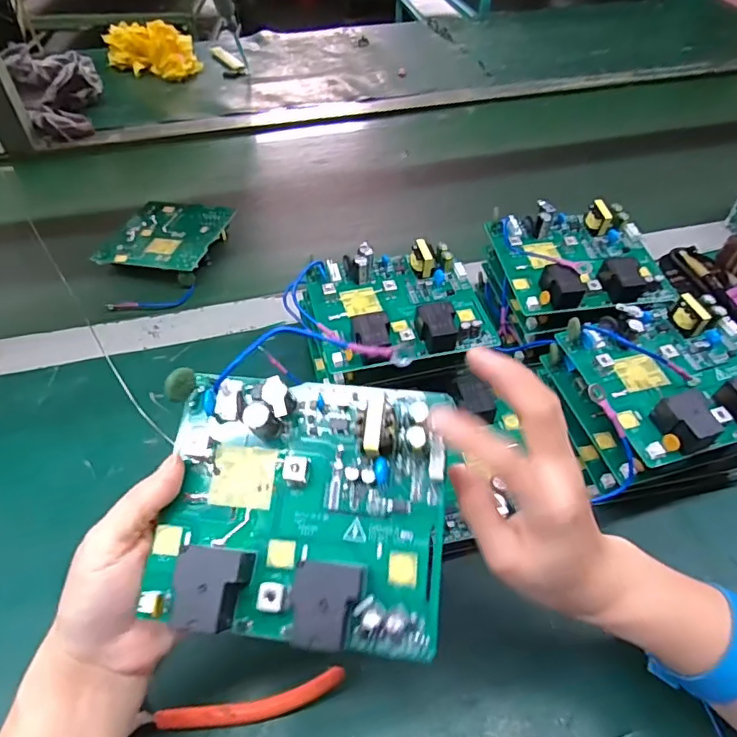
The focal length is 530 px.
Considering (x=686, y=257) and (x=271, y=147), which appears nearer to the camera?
(x=686, y=257)

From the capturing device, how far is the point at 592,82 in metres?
0.87

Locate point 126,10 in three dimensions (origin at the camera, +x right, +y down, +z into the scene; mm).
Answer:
(-667, -986, 1452)

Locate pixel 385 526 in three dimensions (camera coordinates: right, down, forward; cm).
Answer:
(0.8, 7.1, 23.7)

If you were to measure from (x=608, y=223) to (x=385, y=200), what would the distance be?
326mm

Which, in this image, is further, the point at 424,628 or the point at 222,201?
the point at 222,201

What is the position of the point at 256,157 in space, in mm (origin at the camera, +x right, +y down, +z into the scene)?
(-157, -295, 739)

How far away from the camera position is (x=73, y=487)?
399 mm

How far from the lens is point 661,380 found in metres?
0.36

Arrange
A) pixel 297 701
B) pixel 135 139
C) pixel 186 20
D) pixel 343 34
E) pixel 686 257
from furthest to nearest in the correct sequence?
pixel 186 20 → pixel 343 34 → pixel 135 139 → pixel 686 257 → pixel 297 701

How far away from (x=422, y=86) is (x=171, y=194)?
47.2 centimetres

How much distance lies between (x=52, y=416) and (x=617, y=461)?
1.428 feet

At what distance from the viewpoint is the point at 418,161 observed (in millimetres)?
735

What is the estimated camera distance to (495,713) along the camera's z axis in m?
0.30

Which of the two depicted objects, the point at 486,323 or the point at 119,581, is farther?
the point at 486,323

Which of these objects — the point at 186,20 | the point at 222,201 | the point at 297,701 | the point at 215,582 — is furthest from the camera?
the point at 186,20

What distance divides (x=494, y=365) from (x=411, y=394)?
4.3cm

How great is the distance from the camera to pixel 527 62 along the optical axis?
95.2cm

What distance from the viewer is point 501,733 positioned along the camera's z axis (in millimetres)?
292

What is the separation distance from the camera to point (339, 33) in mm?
1068

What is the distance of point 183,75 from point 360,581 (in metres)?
0.96

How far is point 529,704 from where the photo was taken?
0.988 feet

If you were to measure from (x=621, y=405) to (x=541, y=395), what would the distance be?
14.1 centimetres
